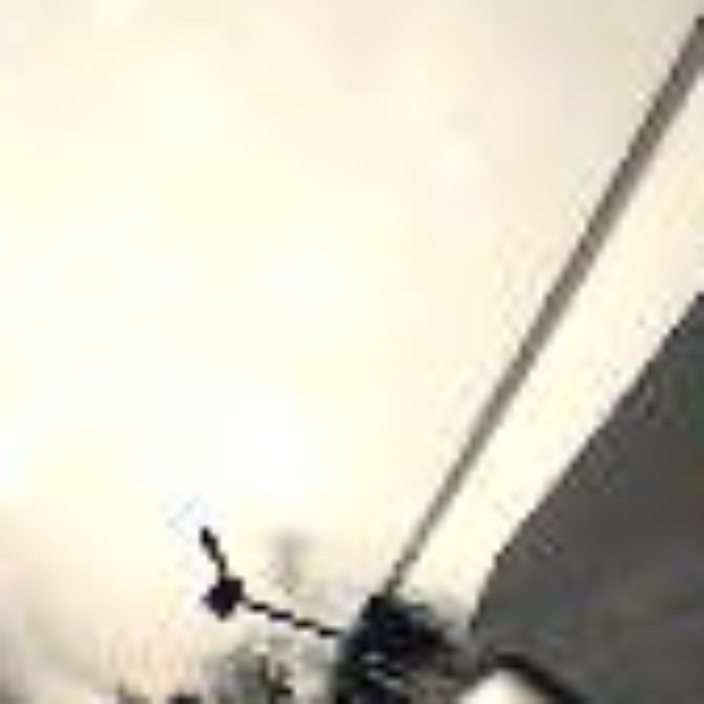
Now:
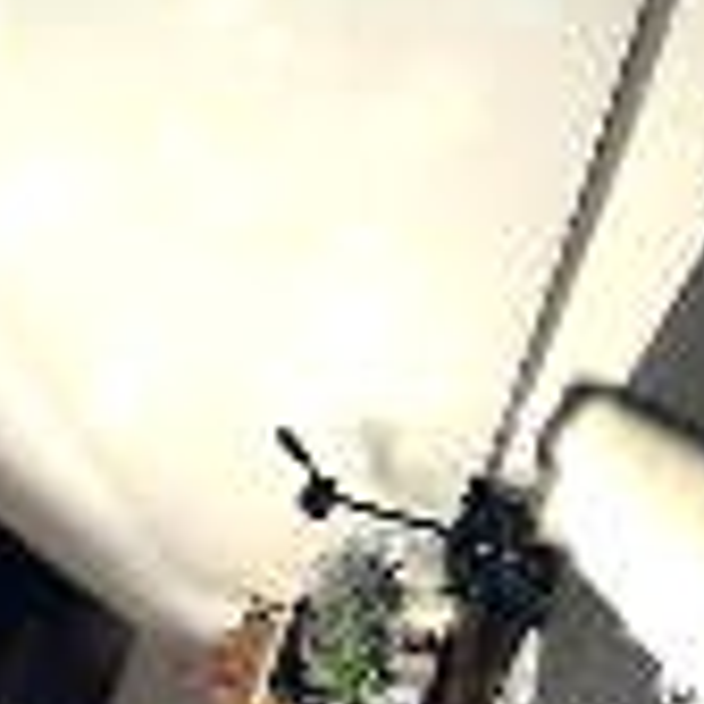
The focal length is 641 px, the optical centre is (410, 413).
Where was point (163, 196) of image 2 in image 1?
[135, 299]
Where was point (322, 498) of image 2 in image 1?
[226, 597]
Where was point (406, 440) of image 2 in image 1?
[313, 550]
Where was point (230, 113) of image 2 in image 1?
[220, 241]
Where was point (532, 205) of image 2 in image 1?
[464, 343]
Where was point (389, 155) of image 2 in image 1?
[355, 304]
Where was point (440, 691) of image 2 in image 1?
out of view
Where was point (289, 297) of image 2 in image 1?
[233, 408]
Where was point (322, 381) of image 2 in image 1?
[246, 487]
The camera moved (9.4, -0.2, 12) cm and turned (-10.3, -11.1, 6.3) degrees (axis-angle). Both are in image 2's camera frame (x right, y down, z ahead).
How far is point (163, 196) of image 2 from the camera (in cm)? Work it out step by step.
Same point in image 1: (135, 299)
Lens distortion: too large to triangulate
Depth ≈ 94.4 cm
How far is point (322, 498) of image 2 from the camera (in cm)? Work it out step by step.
Same point in image 1: (226, 597)
Lens distortion: too large to triangulate
Depth ≈ 136.2 cm
